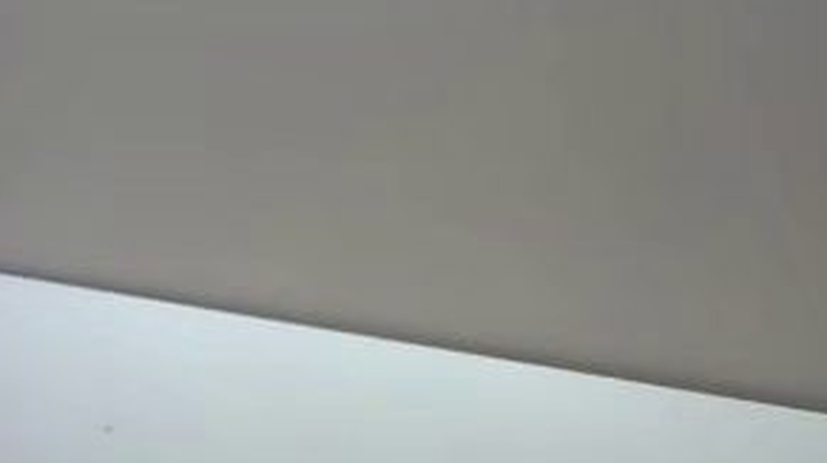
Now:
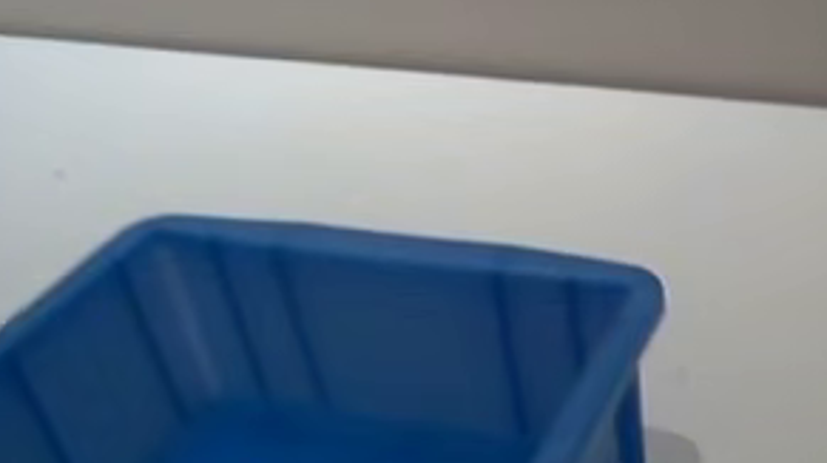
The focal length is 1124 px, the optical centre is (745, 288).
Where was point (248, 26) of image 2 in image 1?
[299, 297]
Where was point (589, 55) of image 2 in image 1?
[605, 346]
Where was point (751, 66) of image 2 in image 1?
[752, 368]
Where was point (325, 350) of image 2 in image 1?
out of view
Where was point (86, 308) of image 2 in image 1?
out of view
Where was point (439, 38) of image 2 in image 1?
[469, 320]
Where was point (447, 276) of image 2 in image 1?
out of view
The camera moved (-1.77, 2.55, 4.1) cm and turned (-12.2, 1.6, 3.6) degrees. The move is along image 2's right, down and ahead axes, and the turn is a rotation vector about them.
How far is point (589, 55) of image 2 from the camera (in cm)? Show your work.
In image 1: (605, 346)
Lens distortion: small
Corrected for the turn = (605, 346) rotated by (12.2, -1.6, -3.6) degrees = (568, 115)
Shift in y = 115 − 55 = 60 px
Pixels from centre = 115 − 288 = -173 px
Depth = (focal length × move down − pixels from centre × move ahead) ÷ shift = (1124 × 2.55 − (-173) × 4.1) ÷ 60 = (2866.2 − (-709.3)) ÷ 60 = 3575.5 ÷ 60 = 59.6 cm
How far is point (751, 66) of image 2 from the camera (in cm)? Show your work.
In image 1: (752, 368)
Lens distortion: small
Corrected for the turn = (752, 368) rotated by (12.2, -1.6, -3.6) degrees = (718, 128)
Shift in y = 128 − 66 = 62 px
Pixels from centre = 128 − 288 = -160 px
Depth = (focal length × move down − pixels from centre × move ahead) ÷ shift = (1124 × 2.55 − (-160) × 4.1) ÷ 62 = (2866.2 − (-656)) ÷ 62 = 3522.2 ÷ 62 = 56.8 cm
